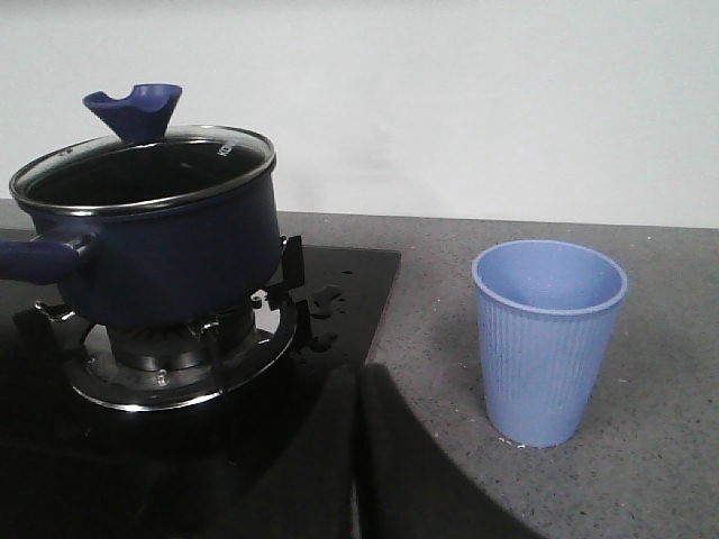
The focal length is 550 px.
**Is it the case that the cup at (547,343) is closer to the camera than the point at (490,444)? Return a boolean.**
True

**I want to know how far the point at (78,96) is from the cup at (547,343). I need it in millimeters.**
Estimated: 598 mm.

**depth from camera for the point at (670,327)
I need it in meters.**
Approximately 0.429 m.

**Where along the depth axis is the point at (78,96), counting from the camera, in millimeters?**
637 mm, roughly.

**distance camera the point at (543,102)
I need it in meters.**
About 0.554 m.

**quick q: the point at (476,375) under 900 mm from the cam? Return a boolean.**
True

